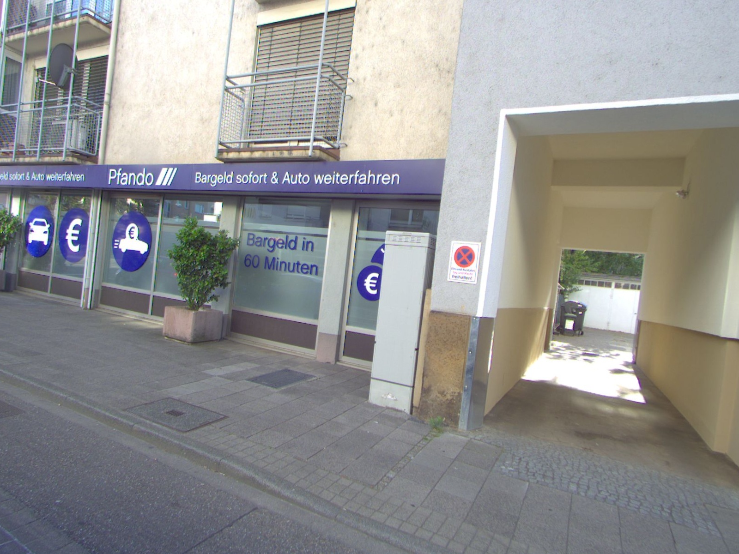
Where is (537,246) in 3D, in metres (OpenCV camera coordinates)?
(2.99, -0.52, 8.35)

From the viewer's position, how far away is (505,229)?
4.79 meters

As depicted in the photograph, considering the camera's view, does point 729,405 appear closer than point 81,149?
Yes

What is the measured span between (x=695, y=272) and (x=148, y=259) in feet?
30.9

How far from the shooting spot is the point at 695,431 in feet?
19.5

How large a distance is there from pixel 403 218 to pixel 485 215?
414 centimetres

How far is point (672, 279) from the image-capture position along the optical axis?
873 cm

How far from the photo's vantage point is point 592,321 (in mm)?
27309

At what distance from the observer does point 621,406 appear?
6.87 m

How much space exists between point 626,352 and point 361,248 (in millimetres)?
13237

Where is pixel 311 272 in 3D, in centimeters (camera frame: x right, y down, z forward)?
(-94, -7, 720)

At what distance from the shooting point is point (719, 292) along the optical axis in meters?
5.48

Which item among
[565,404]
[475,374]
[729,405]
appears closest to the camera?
[475,374]

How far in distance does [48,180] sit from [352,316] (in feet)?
24.6

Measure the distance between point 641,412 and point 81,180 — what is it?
10596mm

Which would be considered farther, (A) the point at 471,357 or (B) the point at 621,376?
(B) the point at 621,376

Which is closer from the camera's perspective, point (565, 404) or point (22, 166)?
point (565, 404)

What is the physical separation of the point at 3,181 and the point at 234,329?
7259 mm

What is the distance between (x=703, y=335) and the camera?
632 cm

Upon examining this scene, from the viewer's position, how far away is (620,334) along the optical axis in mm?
25074

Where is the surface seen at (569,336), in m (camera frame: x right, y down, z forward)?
(8.50, 2.46, 19.89)

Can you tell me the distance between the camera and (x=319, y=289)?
7166mm

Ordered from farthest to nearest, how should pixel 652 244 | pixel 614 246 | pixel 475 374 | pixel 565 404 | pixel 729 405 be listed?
pixel 614 246 > pixel 652 244 > pixel 565 404 > pixel 729 405 > pixel 475 374
